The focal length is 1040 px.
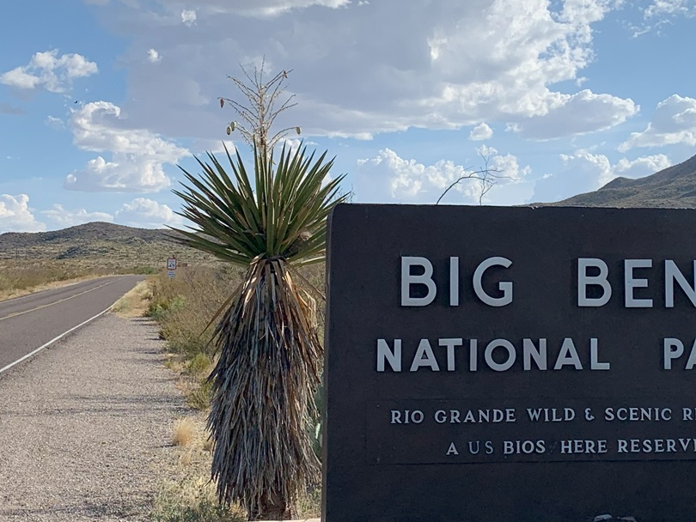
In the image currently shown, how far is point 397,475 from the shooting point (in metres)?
6.90

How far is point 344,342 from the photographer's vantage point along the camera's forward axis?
694cm

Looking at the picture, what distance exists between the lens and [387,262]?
6.96m

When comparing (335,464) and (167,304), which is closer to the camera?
(335,464)

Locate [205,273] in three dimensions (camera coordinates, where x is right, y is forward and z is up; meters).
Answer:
(-4.52, 33.79, -0.41)

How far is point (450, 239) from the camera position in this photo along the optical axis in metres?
7.00

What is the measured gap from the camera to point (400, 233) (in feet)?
22.9

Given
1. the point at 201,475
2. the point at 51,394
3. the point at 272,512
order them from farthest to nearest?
the point at 51,394 → the point at 201,475 → the point at 272,512

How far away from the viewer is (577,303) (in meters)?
7.05

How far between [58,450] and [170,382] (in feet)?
22.3

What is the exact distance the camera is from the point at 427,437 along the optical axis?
693 centimetres

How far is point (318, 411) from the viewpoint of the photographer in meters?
8.53

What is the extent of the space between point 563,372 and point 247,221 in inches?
109

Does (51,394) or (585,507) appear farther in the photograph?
(51,394)

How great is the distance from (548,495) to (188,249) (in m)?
3.54

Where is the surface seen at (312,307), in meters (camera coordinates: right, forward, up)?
(-0.28, 8.46, -0.38)

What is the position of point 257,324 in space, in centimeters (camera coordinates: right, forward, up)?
(-69, 810, -49)

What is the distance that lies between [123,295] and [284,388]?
4814cm

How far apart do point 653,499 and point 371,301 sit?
237cm

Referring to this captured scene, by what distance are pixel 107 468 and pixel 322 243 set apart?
4.23 meters

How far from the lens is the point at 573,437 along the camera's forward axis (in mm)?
6998

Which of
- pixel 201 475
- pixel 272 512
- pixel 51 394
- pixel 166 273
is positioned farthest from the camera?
pixel 166 273

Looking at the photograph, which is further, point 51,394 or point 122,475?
point 51,394
